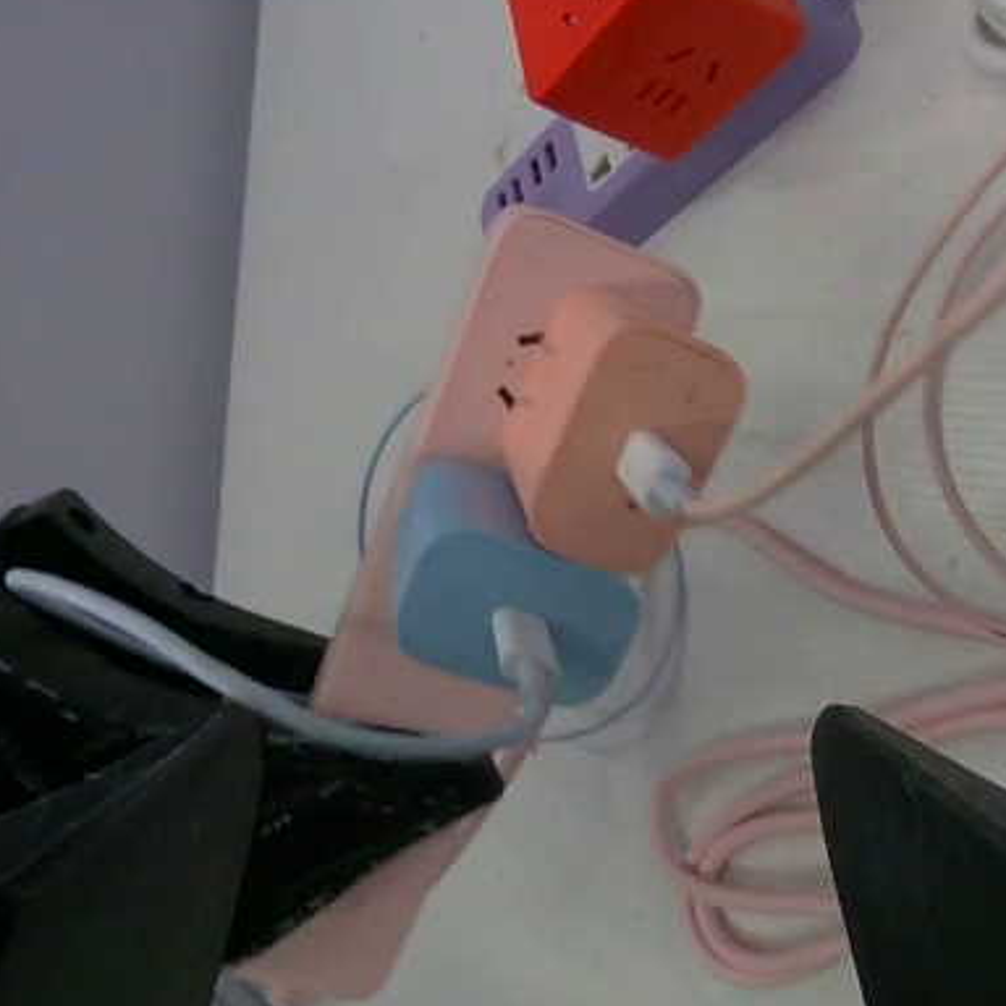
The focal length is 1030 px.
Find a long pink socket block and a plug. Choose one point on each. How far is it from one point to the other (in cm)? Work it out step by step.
Long pink socket block: at (341, 957), depth: about 25.0 cm
Plug: at (614, 375), depth: about 16.7 cm
Difference across the image: about 13.7 cm
Depth difference = 25.0 - 16.7 = 8.3 cm
Total distance = sqrt(difference across the image^2 + depth difference^2) = sqrt(13.7^2 + 8.3^2) = 16.0 cm
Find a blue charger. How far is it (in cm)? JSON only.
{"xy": [467, 559], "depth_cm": 17.5}
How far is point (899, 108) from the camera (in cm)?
30.6
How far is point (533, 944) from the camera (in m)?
0.434
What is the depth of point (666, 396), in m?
0.170
